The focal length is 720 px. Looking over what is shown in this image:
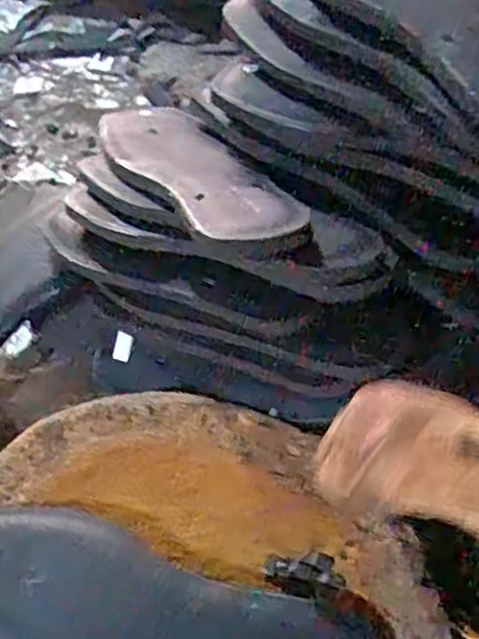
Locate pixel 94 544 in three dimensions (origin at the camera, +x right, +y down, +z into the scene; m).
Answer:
(-0.092, 0.142, 0.441)

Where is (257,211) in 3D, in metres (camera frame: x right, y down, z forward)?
(0.010, -0.066, 0.448)

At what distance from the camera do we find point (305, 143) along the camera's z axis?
1.678 ft

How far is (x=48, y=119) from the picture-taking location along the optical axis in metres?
0.823

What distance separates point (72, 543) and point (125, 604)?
0.163 feet

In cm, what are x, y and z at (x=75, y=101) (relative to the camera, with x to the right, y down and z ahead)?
(-19.3, -25.3, 83.7)

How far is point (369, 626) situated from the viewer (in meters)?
0.442

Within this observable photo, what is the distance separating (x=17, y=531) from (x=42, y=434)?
3.01 inches

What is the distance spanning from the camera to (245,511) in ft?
1.581

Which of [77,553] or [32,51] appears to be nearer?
[77,553]

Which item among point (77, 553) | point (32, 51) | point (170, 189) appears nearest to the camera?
point (77, 553)

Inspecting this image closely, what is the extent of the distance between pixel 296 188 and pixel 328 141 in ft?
0.147

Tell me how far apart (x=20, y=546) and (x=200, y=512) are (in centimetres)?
12.0

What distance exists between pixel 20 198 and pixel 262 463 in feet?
1.181

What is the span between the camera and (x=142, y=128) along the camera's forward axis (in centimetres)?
56.9

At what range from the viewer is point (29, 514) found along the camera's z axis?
446 mm

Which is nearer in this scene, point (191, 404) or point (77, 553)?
point (77, 553)

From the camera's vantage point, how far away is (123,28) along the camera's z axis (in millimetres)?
890

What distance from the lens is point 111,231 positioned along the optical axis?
20.95 inches

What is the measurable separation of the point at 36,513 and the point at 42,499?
0.026 meters

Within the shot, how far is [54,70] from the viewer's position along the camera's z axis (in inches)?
33.91

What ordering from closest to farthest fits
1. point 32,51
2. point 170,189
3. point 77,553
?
point 77,553, point 170,189, point 32,51
